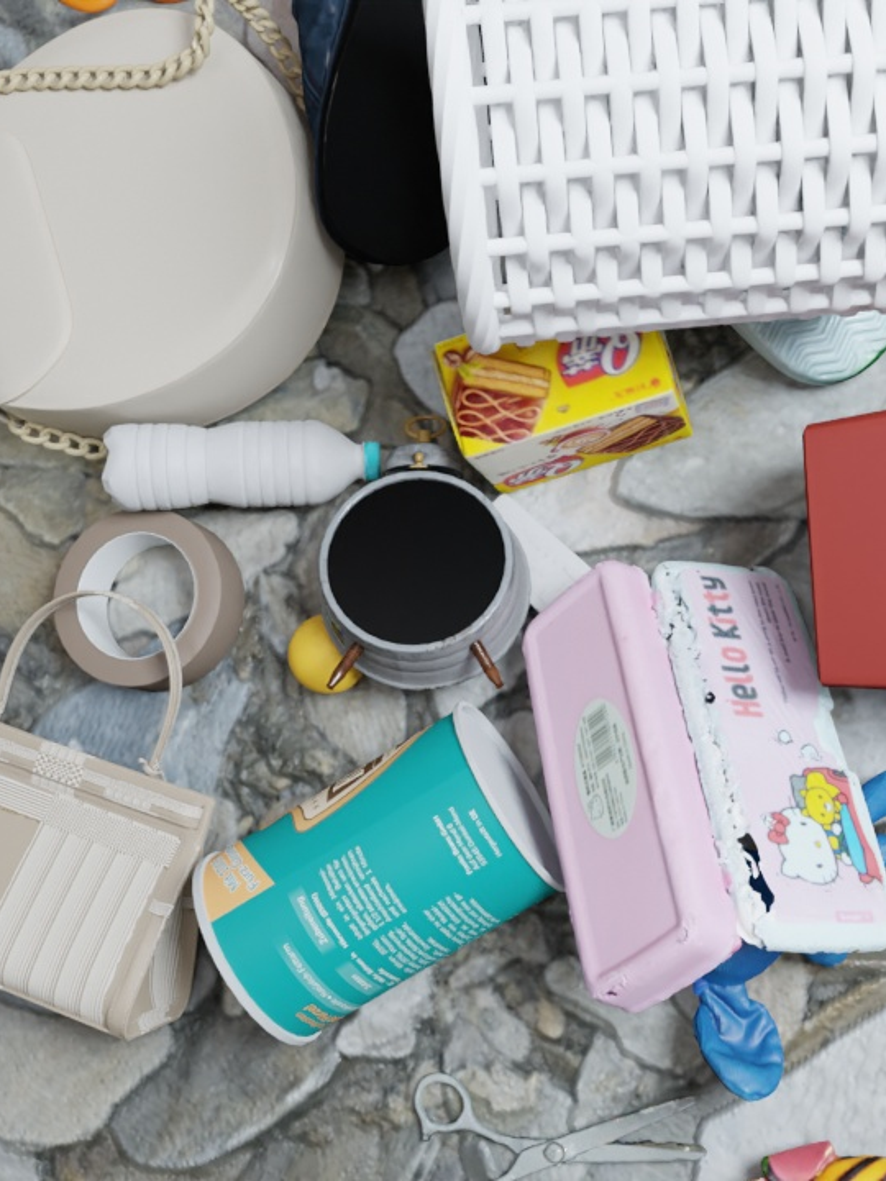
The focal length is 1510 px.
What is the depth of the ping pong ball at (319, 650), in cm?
75.5
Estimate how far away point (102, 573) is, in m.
0.77
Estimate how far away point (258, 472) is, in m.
0.75
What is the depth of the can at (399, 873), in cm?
70.1
